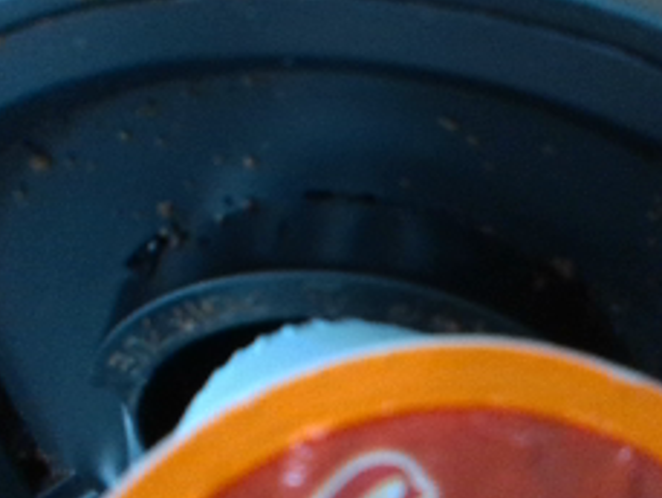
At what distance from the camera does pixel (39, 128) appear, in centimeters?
8.0 cm
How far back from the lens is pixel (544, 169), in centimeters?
7.3 cm
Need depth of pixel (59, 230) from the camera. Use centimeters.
9.0 cm
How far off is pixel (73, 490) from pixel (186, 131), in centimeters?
7.1 cm
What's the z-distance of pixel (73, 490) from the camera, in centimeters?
12.8 cm
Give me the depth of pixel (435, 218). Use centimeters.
8.0 cm
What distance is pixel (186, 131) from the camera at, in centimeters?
7.8 cm
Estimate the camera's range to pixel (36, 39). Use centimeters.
6.5 cm
